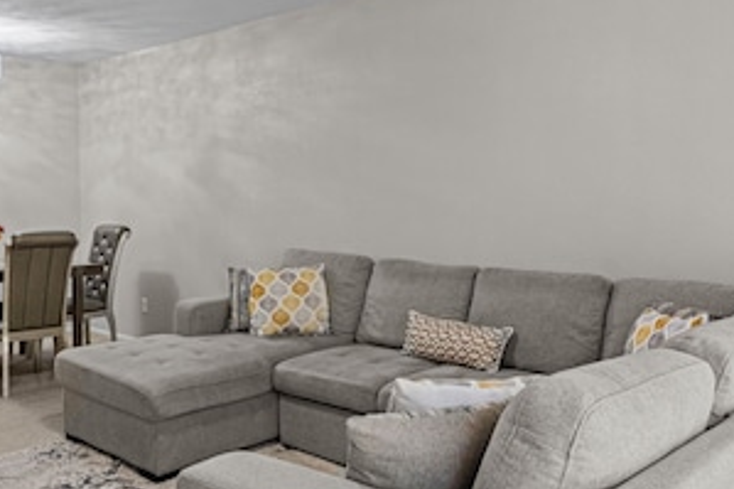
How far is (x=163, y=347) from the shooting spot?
3.86m

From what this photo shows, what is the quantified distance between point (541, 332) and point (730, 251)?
33.1 inches

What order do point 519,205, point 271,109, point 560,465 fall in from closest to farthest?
point 560,465, point 519,205, point 271,109

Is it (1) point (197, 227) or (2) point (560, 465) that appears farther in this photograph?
(1) point (197, 227)

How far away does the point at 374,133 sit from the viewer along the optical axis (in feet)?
15.0

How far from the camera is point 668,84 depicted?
3525 millimetres

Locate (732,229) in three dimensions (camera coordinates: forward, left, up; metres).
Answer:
(3.41, -1.51, 0.07)

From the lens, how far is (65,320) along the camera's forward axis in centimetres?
500

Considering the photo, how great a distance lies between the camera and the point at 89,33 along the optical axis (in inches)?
211

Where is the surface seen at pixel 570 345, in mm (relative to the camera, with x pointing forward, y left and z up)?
(3487, -872, -434)

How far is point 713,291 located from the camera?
320 cm

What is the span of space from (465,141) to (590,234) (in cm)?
83

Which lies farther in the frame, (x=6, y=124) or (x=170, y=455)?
(x=6, y=124)

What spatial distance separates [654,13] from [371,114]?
5.33ft

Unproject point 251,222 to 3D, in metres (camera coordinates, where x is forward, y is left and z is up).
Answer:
(5.32, 0.81, 0.16)

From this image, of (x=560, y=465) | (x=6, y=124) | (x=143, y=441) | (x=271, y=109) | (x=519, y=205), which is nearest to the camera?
(x=560, y=465)

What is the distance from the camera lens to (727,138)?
11.1ft

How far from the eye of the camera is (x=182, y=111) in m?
5.73

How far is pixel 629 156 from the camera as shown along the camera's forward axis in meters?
3.66

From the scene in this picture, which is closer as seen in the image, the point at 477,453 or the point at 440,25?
the point at 477,453

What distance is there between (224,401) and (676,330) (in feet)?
6.27

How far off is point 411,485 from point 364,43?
11.3 ft

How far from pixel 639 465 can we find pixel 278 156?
3.89 m
